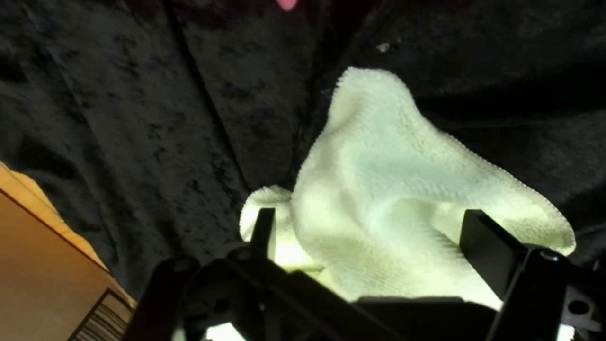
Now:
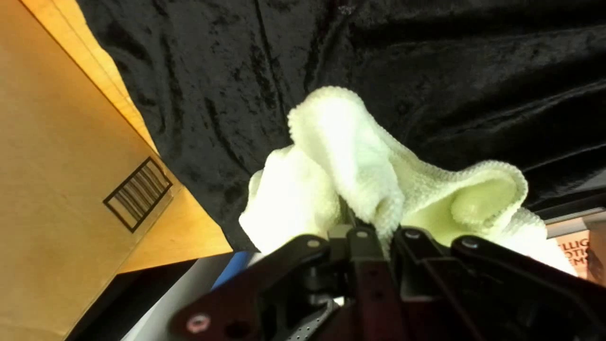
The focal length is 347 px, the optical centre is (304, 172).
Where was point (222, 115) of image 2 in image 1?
[184, 234]
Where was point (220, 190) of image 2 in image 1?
hidden
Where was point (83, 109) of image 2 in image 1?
[3, 251]
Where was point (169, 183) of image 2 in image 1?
hidden
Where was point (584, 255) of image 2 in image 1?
out of view
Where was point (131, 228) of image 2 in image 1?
out of view
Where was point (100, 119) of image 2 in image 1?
[30, 257]
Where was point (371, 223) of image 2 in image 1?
moved
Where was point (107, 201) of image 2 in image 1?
out of view
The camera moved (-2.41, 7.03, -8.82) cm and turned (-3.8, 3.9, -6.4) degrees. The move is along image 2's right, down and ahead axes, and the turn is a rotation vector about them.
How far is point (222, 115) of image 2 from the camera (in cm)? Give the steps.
Same point in image 1: (184, 234)
Lens distortion: small
Corrected for the turn = (184, 234) rotated by (3.8, -3.9, 6.4) degrees = (153, 197)
Shift in y = 197 − 115 = 82 px
Pixels from centre = 197 − 172 = 25 px
Depth = (focal length × move down − pixels from centre × move ahead) ÷ shift = (347 × 7.03 − 25 × (-8.82)) ÷ 82 = (2439.41 − (-220.5)) ÷ 82 = 2659.91 ÷ 82 = 32.4 cm
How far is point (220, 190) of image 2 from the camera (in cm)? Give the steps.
Same point in image 1: hidden, so can't triangulate
Depth by eye ≈ 37.2 cm
